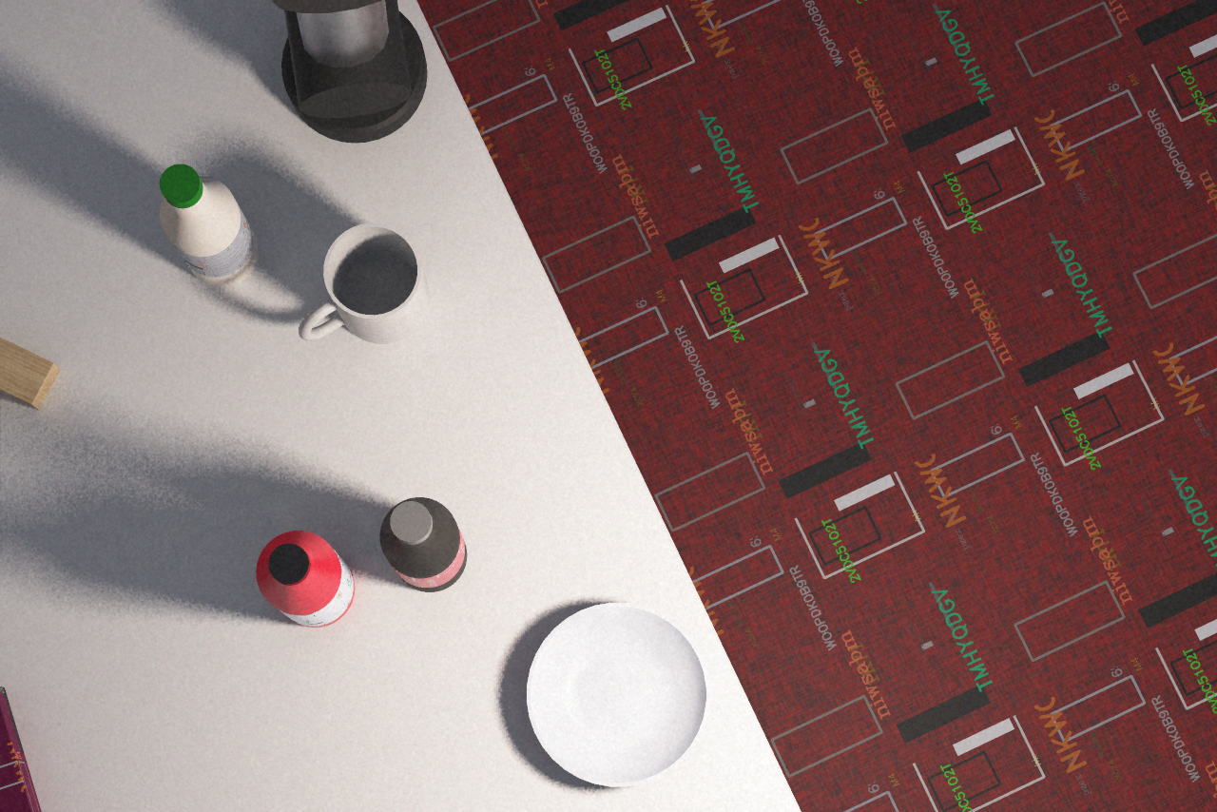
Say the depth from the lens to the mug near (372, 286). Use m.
2.20 m
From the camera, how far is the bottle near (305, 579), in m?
1.99 m
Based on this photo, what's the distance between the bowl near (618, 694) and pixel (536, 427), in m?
0.23 m
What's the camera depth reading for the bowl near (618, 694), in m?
2.14 m
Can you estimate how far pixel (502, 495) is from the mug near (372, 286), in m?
0.20 m
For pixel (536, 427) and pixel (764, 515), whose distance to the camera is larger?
pixel (764, 515)
